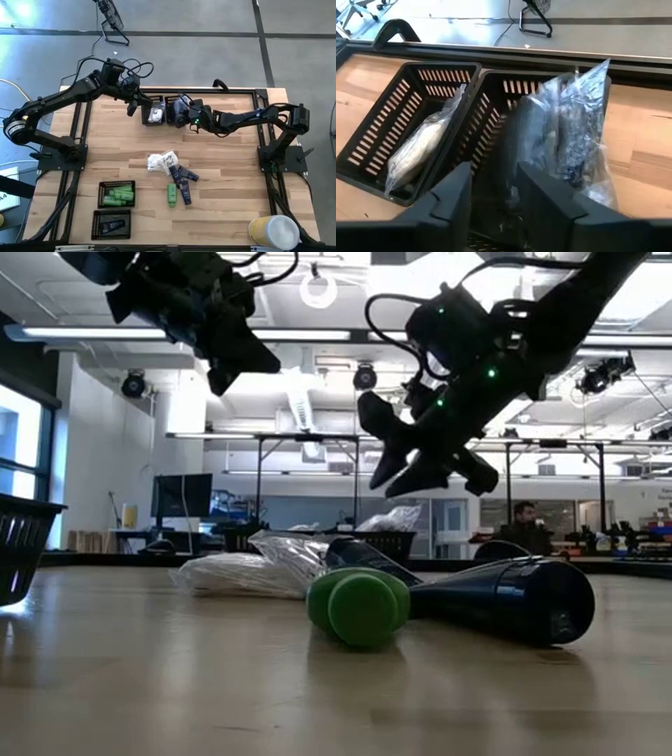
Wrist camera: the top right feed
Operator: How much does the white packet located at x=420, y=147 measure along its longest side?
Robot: 95 mm
